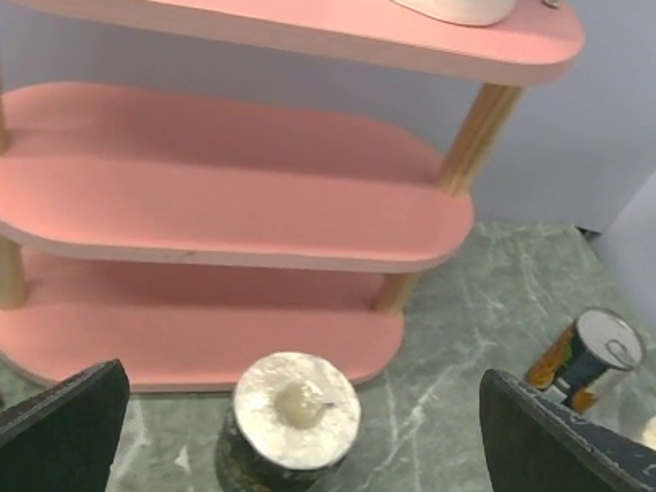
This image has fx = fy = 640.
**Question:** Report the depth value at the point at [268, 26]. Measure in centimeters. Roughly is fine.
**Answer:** 32 cm

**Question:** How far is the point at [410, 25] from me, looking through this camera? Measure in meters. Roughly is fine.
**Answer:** 0.36 m

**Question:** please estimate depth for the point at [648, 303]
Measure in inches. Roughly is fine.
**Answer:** 34 in

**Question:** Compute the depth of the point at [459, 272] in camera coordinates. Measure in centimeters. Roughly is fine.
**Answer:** 78 cm

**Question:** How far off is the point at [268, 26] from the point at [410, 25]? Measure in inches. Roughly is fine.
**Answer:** 3 in

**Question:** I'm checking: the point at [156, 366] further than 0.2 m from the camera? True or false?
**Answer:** true

